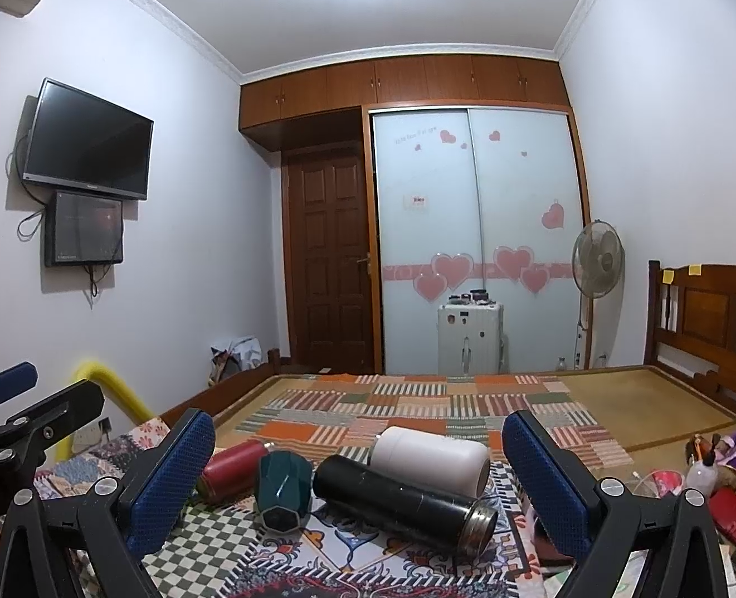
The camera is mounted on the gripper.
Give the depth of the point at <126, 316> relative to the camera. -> 1342 mm.
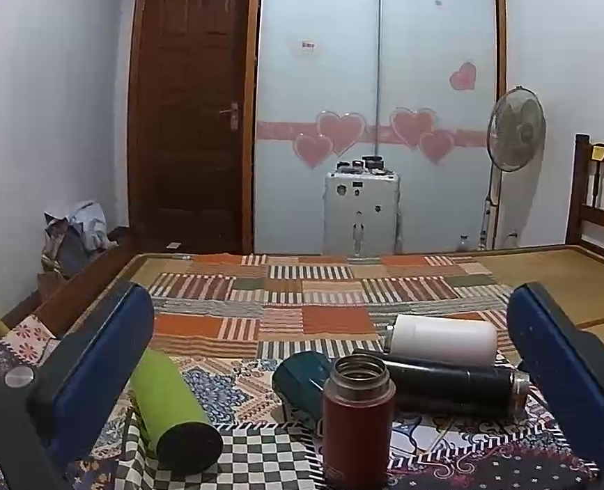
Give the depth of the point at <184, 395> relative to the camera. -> 411 mm.
